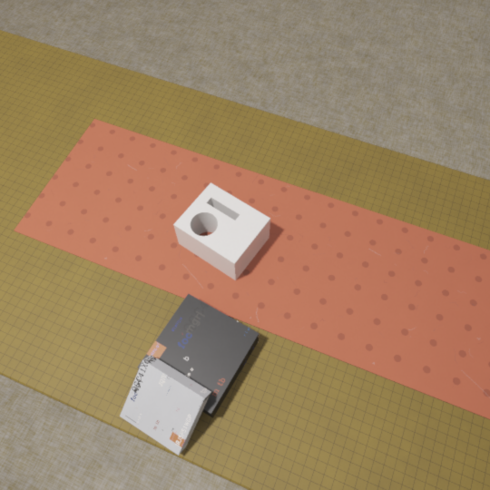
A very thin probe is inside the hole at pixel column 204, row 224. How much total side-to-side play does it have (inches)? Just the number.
1.4
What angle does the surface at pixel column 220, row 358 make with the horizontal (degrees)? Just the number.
0
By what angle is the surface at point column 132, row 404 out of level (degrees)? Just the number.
38
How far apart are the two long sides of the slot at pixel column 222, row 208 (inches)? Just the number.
0.4
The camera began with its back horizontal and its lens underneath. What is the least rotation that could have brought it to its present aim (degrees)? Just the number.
28
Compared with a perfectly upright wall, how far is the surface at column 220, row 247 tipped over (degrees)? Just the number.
89
